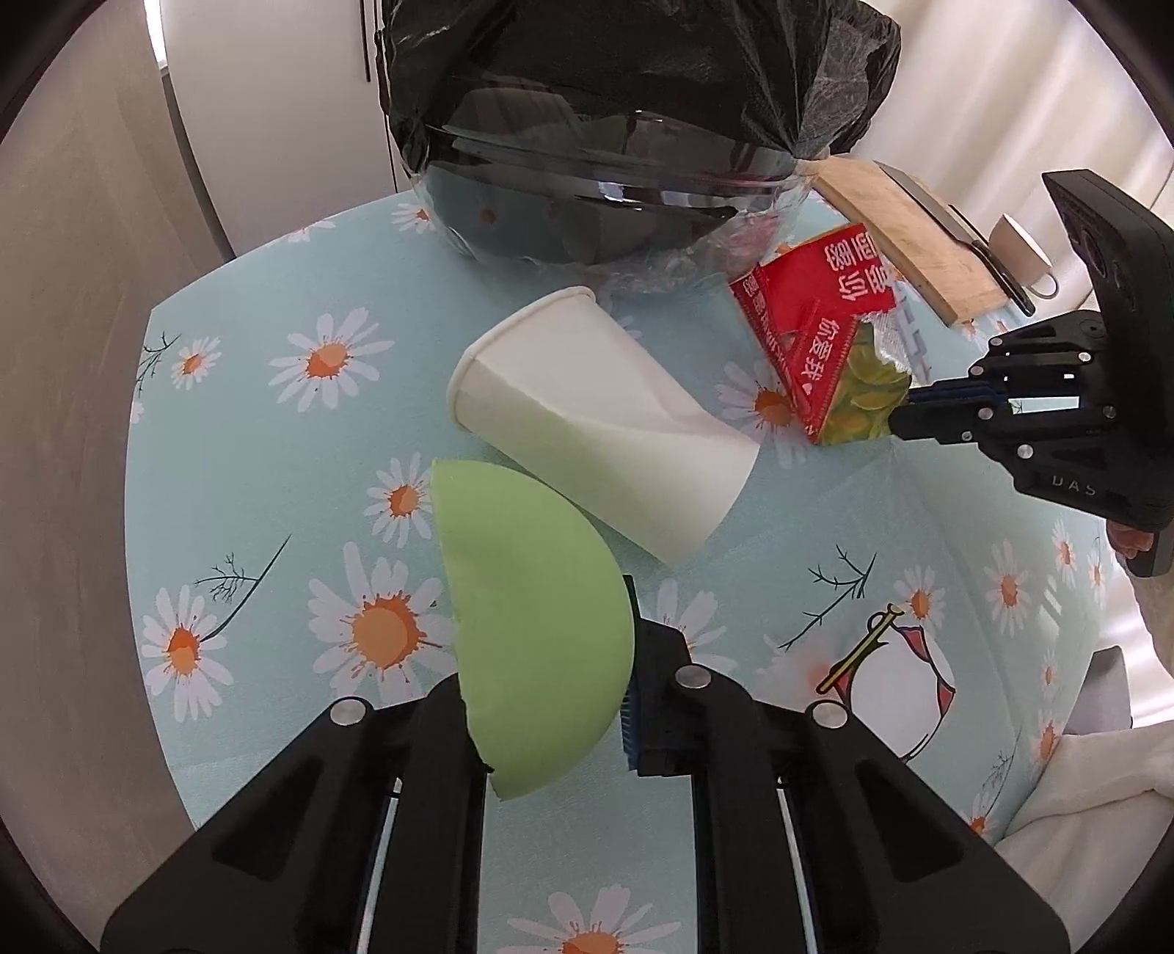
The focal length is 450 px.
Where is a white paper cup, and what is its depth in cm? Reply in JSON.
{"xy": [602, 441], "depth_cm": 12.8}
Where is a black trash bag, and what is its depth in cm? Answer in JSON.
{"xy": [632, 96], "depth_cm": 10.6}
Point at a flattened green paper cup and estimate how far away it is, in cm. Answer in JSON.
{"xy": [533, 624], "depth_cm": 7.4}
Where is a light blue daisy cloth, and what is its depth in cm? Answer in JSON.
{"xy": [294, 456], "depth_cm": 17.2}
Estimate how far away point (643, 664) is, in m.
0.083
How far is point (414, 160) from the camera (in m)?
0.157
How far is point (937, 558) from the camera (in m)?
0.189
